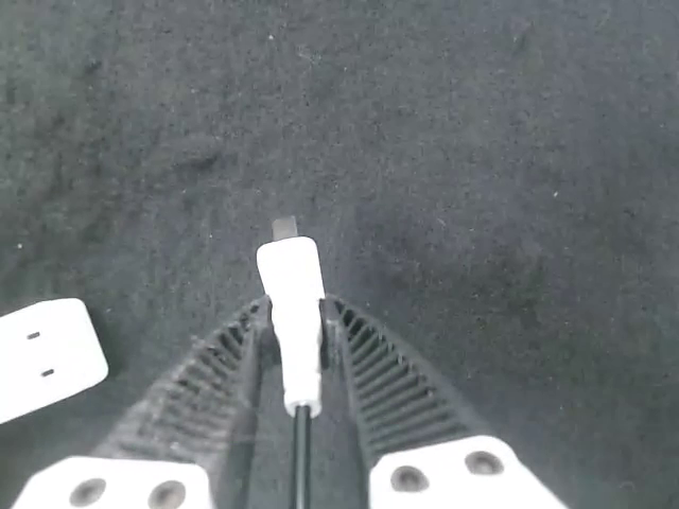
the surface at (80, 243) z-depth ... 17.0 centimetres
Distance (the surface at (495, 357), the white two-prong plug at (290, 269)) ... 8.7 centimetres
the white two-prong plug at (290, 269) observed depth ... 12.7 centimetres
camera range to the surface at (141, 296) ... 16.9 centimetres
